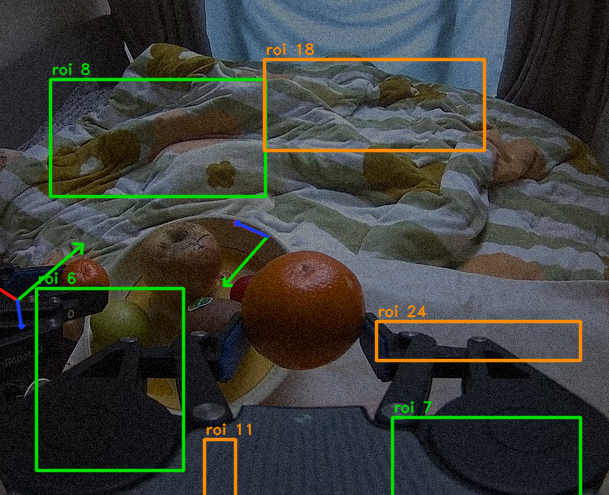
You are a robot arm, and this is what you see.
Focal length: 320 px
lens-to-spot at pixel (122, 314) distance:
211mm
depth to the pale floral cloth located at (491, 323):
242mm
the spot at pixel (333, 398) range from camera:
216mm
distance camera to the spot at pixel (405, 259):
454mm
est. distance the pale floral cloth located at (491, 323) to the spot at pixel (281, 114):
696mm
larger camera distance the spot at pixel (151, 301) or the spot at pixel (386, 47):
The spot at pixel (386, 47)
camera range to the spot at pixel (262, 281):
131mm
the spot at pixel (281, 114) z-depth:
764mm
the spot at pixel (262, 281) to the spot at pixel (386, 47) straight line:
1339mm
